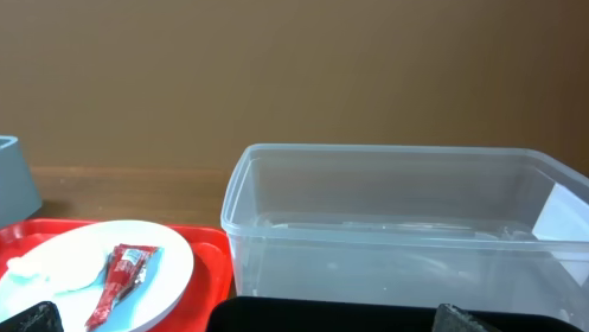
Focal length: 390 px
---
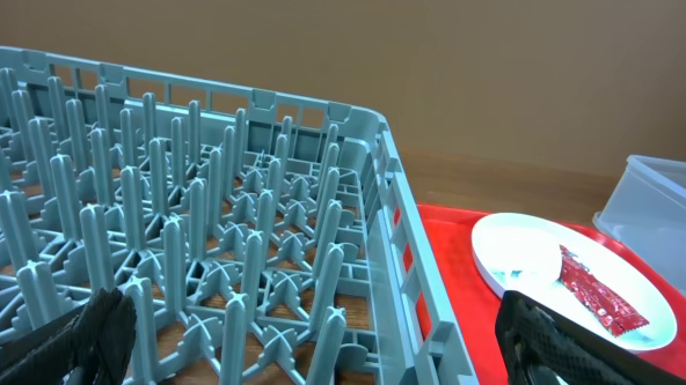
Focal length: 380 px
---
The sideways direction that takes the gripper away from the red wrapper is left.
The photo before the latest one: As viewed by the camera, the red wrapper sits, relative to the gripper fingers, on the left.
